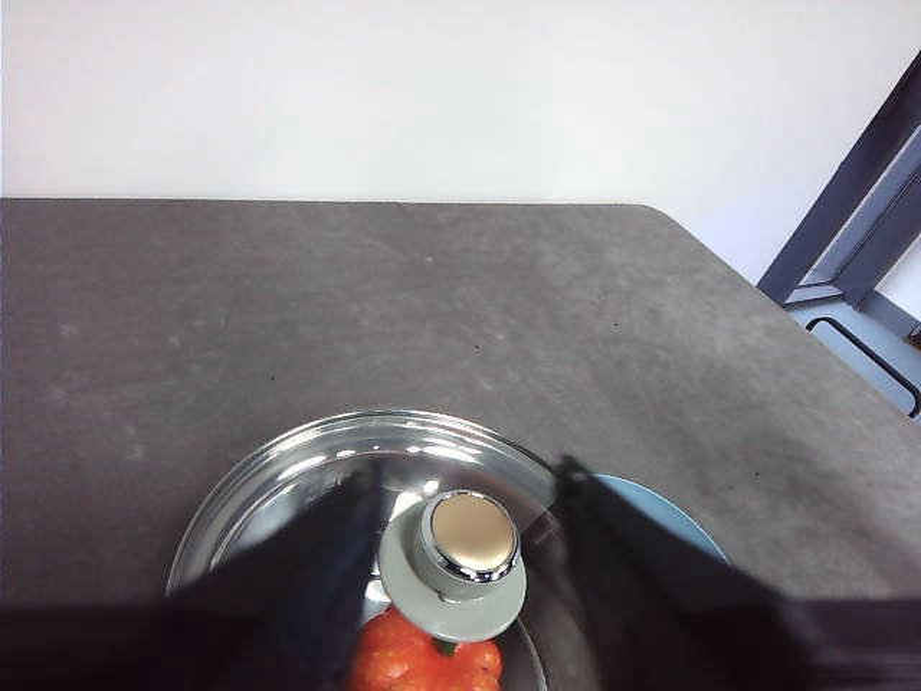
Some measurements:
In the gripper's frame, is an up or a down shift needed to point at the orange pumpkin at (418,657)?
down
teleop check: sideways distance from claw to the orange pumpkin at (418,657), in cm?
left by 2.6 centimetres
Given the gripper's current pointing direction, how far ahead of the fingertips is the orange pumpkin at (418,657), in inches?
5.3 inches
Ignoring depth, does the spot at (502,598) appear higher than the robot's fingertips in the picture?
no
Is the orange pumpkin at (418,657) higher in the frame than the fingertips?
no
